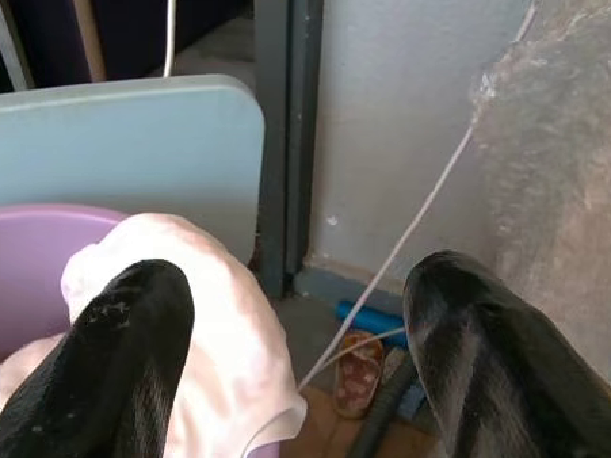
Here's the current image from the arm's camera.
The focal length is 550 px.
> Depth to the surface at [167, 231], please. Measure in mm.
346mm.
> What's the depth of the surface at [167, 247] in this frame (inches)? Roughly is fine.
13in.
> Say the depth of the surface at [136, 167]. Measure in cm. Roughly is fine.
42cm.
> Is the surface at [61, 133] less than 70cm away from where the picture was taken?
Yes.
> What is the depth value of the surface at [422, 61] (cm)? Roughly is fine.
78cm.
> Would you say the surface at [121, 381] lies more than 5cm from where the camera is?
Yes.
